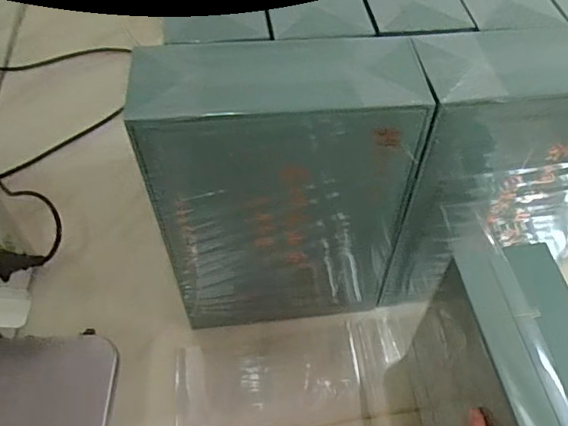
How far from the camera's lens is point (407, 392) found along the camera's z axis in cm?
62.1

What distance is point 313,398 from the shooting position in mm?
635

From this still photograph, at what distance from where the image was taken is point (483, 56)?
1.473ft

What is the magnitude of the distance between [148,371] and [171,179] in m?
0.280

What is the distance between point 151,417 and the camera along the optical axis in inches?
23.88

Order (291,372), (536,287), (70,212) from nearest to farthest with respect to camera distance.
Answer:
1. (536,287)
2. (291,372)
3. (70,212)

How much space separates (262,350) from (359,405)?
13.7cm

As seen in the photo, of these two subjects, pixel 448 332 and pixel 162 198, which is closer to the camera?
pixel 162 198

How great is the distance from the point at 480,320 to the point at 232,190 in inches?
9.44

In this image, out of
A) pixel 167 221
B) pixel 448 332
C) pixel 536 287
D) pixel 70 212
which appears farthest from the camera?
pixel 70 212

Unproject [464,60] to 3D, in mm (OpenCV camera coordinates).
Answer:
(154, -130, 444)

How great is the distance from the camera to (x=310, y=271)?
69.8 cm

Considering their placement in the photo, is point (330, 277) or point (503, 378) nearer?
point (503, 378)

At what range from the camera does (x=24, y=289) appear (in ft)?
2.184

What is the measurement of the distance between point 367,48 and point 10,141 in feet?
2.163

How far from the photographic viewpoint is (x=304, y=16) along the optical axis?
0.488 meters

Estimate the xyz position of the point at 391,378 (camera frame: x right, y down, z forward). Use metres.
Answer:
(0.129, 0.198, 0.633)

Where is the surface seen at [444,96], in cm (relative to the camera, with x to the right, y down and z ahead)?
(12.8, -9.3, 41.8)

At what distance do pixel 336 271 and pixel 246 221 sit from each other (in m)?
0.230

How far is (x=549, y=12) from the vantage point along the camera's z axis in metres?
0.493

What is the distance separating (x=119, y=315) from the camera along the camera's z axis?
66.2 centimetres

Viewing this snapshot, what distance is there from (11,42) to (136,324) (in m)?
0.653
